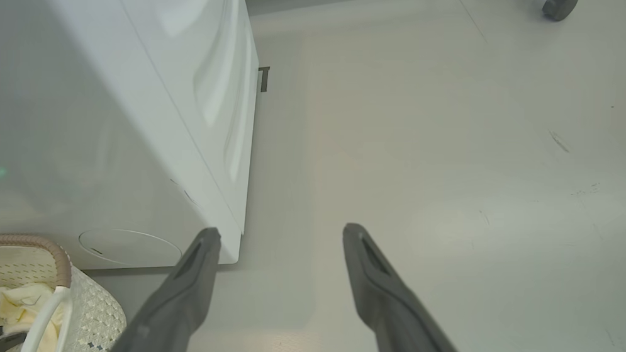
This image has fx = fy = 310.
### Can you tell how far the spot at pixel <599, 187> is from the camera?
About 17.2 inches from the camera.

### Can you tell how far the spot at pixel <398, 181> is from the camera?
About 18.2 inches from the camera.

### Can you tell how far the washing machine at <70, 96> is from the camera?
About 6.2 inches from the camera.

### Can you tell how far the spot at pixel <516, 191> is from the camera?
About 17.4 inches from the camera.

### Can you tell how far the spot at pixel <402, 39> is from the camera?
About 26.1 inches from the camera.

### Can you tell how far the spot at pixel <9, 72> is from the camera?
About 5.6 inches from the camera.

